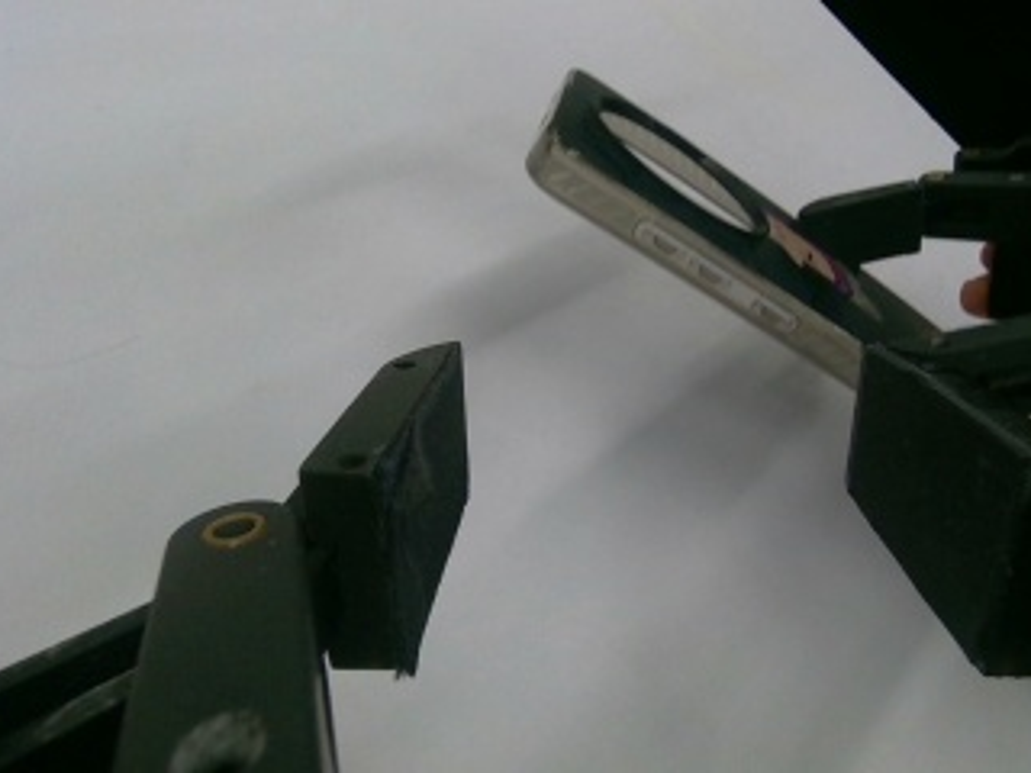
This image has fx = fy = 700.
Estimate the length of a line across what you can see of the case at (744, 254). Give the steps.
Physical span ≈ 9.1 cm
Opposite edges: (546, 118), (862, 336)
Apparent span = √((862 - 546)² + (336 - 118)²) = 384 px
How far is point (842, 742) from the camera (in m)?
0.214
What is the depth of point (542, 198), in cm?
26.6
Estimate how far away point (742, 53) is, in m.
0.377
